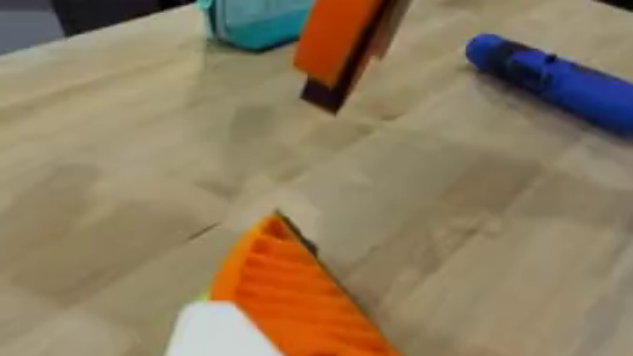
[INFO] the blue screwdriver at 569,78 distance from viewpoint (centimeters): 60.5
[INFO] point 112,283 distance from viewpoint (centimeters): 40.3
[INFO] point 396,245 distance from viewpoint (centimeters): 44.8
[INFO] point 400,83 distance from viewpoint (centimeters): 65.2
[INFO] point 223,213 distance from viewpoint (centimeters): 46.6
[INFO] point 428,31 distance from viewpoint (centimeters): 76.8
